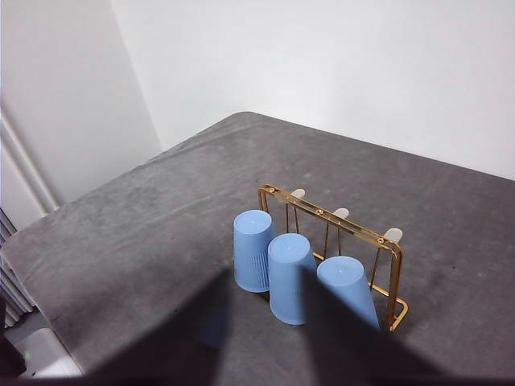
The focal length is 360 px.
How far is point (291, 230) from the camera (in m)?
0.713
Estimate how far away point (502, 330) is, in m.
0.495
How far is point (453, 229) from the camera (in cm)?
65.3
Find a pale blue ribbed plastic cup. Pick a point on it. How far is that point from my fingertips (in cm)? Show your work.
Where the fingertips would meet: at (266, 278), depth ≈ 12.3 cm
Pale blue ribbed plastic cup: at (254, 233), depth ≈ 51.0 cm
Ahead = object depth − fingertip depth = 51.0 − 12.3 = 38.7 cm
Right of the fingertips ≈ -1.4 cm
Down from the fingertips ≈ 2.9 cm
Distance = √(ahead² + right² + down²) = √(38.7² + (-1.4)² + 2.9²) = 38.8 cm
